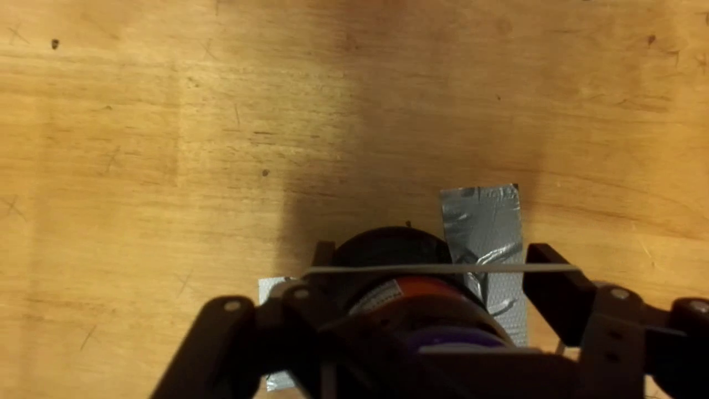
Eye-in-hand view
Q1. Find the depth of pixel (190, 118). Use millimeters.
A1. 243 mm.

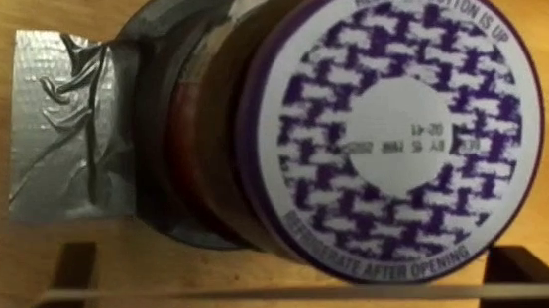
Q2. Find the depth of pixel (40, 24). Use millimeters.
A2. 255 mm.

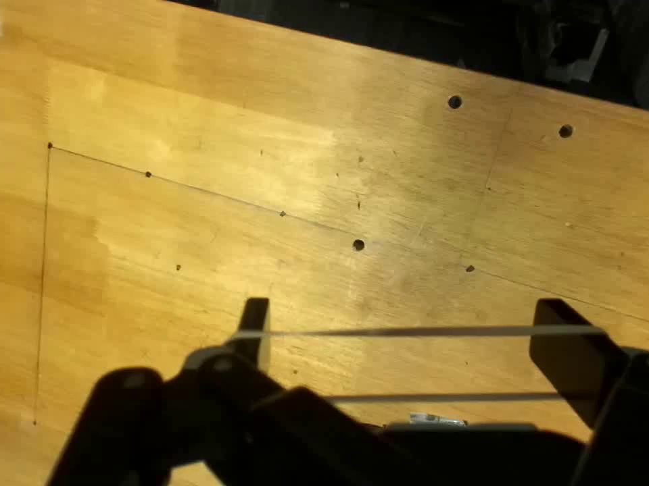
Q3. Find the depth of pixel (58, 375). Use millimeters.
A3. 522 mm.

